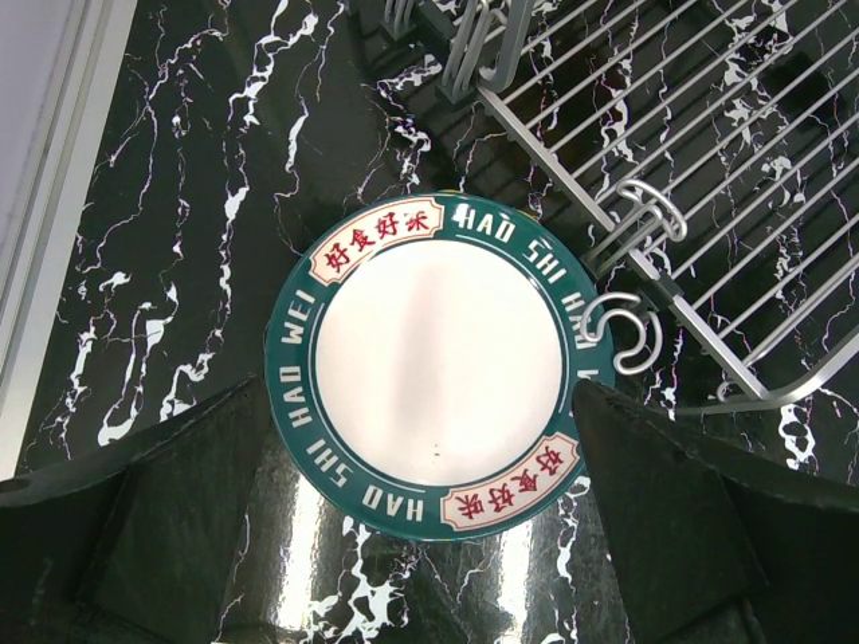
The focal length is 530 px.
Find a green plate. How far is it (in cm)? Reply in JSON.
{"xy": [427, 352], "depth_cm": 31.6}
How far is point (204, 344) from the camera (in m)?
0.369
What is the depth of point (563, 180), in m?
0.324
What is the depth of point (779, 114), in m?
0.415
